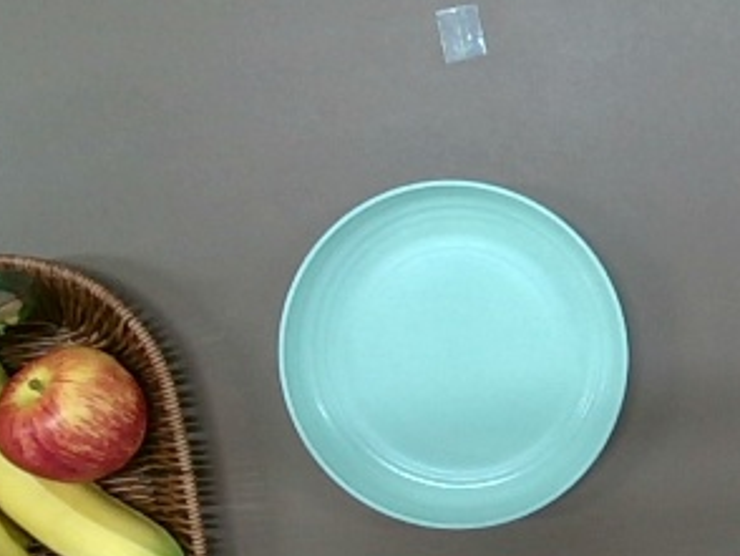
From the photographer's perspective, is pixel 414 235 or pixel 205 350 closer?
pixel 414 235

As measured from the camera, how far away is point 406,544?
0.588m

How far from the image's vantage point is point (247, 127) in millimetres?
587

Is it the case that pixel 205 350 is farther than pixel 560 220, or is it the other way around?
pixel 205 350

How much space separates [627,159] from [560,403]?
0.145 m

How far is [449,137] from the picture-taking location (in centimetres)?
56.0

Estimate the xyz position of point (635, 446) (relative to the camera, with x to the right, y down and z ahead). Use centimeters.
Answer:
(15.4, 9.8, 54.9)

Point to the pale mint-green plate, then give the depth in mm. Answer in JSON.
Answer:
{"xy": [451, 353], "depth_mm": 565}

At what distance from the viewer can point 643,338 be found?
543 mm

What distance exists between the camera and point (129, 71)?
60.1 cm

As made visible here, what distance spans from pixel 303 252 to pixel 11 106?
7.71 inches

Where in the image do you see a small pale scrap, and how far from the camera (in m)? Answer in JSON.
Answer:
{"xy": [461, 31], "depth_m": 0.552}

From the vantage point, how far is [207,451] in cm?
61.2

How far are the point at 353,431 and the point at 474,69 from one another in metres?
0.220

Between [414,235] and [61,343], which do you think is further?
[61,343]

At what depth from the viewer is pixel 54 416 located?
1.804 ft

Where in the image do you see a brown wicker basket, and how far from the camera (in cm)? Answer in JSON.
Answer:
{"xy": [162, 428], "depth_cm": 59.5}

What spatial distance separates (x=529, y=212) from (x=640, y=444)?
0.149 metres

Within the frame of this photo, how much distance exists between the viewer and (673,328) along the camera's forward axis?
1.765 ft

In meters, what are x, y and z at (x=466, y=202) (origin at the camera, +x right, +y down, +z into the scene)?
(0.055, -0.042, 0.548)
